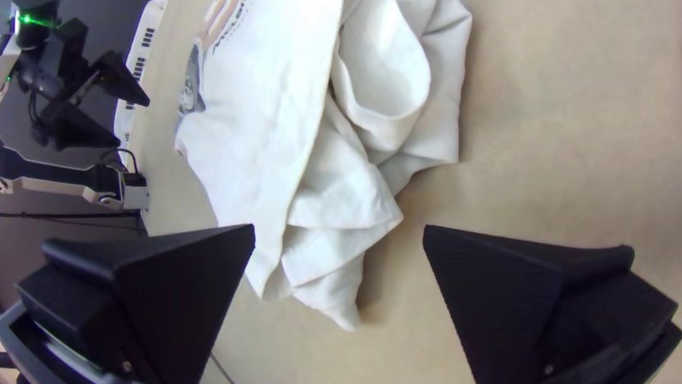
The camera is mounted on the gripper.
Depth estimate for the t-shirt seen at (332, 209), please.

14.5 cm.

From this vantage point, how far off is the spot at (247, 203)?

18.9 cm.

Judging from the image, how far is the t-shirt seen at (332, 209) from the spot at (520, 238)?

10.5 cm.

how far away is the spot at (325, 291) from the camera in this shot

17.0 cm.

Please compute the straight-line distance between the spot at (120, 84) and the spot at (411, 172).

33.7 cm.

